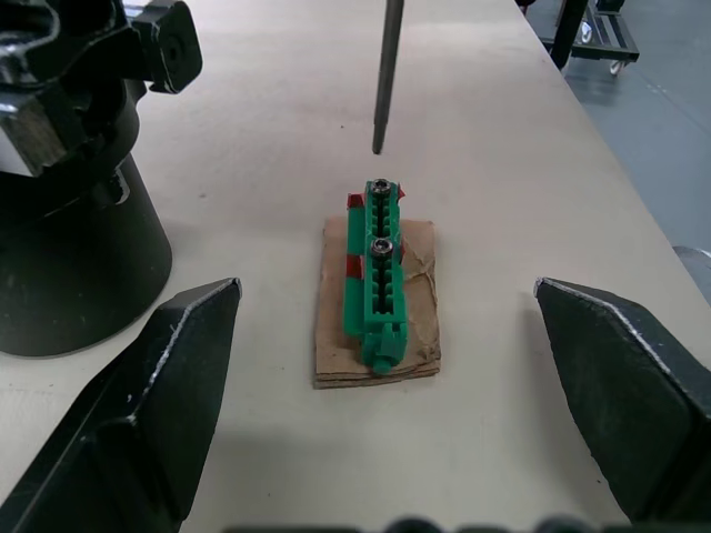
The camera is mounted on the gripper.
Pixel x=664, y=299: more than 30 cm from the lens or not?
no
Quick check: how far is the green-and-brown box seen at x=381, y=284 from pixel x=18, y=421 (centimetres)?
7.9 cm
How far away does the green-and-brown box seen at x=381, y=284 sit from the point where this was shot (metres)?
0.095 m
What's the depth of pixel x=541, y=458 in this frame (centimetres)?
8.4 cm
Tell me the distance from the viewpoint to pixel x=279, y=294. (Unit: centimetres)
11.0 cm
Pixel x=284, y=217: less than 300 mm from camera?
yes
